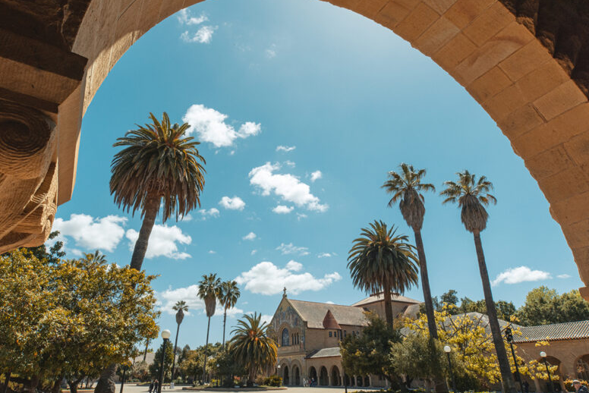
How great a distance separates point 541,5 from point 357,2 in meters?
1.42

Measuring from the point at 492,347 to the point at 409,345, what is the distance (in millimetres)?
6091

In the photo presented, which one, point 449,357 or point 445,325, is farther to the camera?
point 445,325

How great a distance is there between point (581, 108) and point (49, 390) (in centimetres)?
1733

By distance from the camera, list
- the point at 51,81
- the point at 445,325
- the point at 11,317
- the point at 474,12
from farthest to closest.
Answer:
the point at 445,325 → the point at 11,317 → the point at 474,12 → the point at 51,81

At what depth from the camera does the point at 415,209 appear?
2866cm

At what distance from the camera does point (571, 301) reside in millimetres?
54713

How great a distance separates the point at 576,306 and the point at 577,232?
64214 millimetres

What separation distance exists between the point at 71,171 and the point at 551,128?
346 cm

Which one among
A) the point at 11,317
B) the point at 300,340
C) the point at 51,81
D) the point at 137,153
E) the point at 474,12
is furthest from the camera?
the point at 300,340

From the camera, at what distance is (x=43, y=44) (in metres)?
1.09

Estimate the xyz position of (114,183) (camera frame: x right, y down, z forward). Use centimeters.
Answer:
(-1025, -74, 2030)

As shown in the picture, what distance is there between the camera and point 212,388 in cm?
4140

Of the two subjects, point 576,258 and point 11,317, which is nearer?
point 576,258

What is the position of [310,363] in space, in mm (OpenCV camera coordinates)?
(2257, 25498, 56526)

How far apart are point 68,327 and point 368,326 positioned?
2297cm

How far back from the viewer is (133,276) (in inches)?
545

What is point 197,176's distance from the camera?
2174 cm

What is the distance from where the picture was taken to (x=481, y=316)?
39091mm

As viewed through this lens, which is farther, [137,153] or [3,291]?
[137,153]

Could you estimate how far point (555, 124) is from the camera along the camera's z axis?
10.3 ft

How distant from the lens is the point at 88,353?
10672 mm

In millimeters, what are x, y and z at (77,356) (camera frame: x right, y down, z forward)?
(-6420, 4720, 10439)
